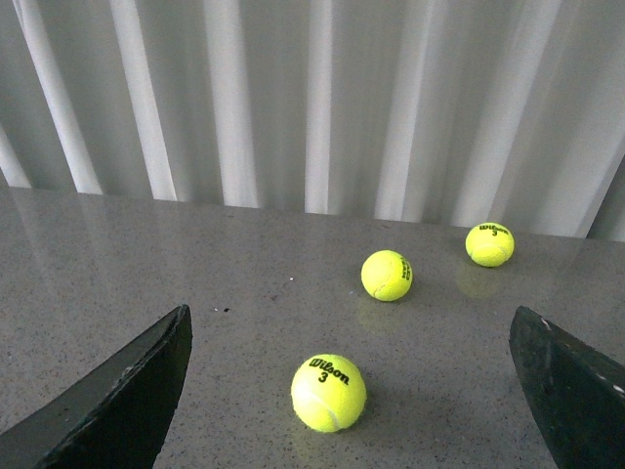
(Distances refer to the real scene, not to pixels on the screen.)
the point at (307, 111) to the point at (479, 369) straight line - 17.8in.
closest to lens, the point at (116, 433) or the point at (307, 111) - The point at (116, 433).
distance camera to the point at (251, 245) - 24.6in.
